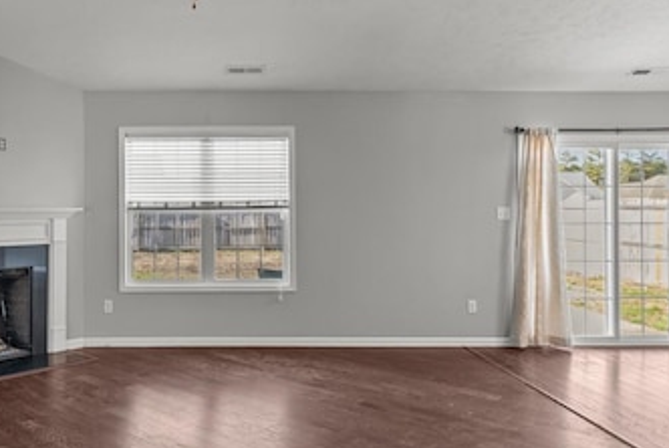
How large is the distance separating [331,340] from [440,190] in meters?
1.83

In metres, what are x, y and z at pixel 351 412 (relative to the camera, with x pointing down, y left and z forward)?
(1.23, -0.07, 4.00)

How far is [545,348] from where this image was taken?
6207 millimetres

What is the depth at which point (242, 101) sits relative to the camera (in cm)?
574

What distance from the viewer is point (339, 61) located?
5.15m

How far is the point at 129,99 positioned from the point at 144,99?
0.14 metres

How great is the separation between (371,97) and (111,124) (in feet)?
8.59

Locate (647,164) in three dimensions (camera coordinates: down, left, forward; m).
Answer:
(-0.62, -3.05, 6.65)

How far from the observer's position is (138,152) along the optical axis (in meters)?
5.54

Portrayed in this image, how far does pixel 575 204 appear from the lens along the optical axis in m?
6.49

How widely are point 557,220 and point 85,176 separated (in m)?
4.62

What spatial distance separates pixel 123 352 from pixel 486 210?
381cm

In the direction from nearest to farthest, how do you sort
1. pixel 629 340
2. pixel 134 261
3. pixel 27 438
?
pixel 27 438
pixel 134 261
pixel 629 340

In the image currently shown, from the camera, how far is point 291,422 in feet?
12.2

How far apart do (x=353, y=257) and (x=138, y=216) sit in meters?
2.19

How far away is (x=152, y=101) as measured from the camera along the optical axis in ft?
18.1

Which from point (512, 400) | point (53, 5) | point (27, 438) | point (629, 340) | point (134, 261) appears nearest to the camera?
point (27, 438)

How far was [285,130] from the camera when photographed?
583 cm

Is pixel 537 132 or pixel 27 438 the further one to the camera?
pixel 537 132

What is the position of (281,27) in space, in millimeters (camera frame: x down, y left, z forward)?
(-1505, 425, 4394)

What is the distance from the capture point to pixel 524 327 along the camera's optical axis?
20.2 feet

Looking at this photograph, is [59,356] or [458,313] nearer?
[59,356]

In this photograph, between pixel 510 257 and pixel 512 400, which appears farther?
pixel 510 257
